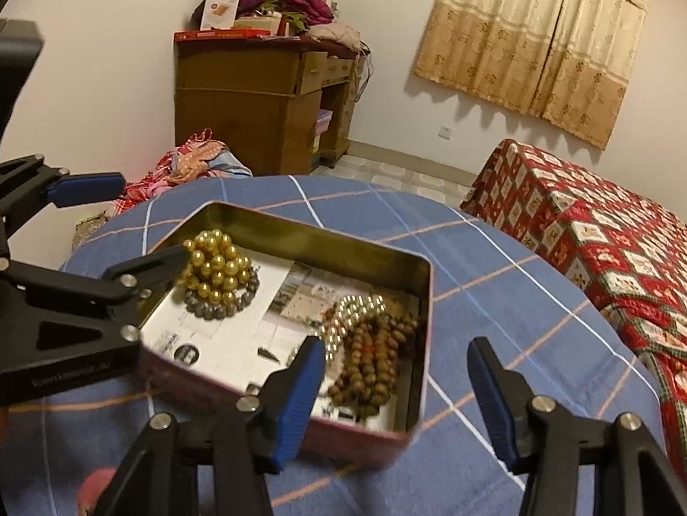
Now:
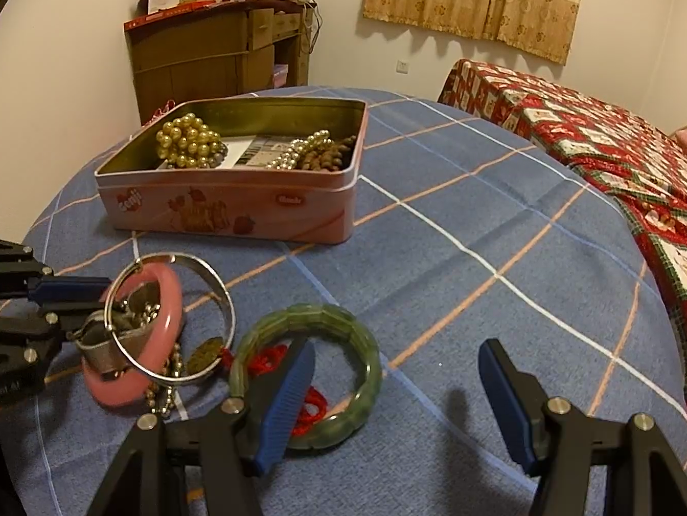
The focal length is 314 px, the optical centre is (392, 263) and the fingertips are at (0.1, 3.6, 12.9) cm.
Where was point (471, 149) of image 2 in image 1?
[528, 313]
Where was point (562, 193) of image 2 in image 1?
[609, 379]
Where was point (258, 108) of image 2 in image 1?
[301, 230]
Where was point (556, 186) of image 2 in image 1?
[605, 368]
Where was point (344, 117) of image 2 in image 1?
[402, 263]
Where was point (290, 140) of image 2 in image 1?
[334, 282]
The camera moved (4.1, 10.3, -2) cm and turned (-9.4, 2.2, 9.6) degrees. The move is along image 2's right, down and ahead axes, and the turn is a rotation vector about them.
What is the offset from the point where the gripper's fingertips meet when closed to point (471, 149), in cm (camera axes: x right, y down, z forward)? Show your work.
Same point in image 1: (528, 313)
Lens distortion: too large to triangulate
Estimated depth ~ 31.8 cm
Right of the camera ~ 8.5 cm
Down from the camera ~ -12.4 cm
Offset = (right, down, depth) - fingertips = (8.5, -12.4, 31.8) - (0.1, 3.6, 12.9) = (8.4, -16.0, 18.9) cm
Is that point where the fingertips would close? no
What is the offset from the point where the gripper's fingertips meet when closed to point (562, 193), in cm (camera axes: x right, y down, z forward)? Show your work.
Same point in image 1: (609, 379)
Lens distortion: too large to triangulate
Estimated depth ~ 26.8 cm
Right of the camera ~ 16.4 cm
Down from the camera ~ -6.8 cm
Offset = (right, down, depth) - fingertips = (16.4, -6.8, 26.8) - (0.1, 3.6, 12.9) = (16.3, -10.4, 13.9) cm
Is that point where the fingertips would close? no
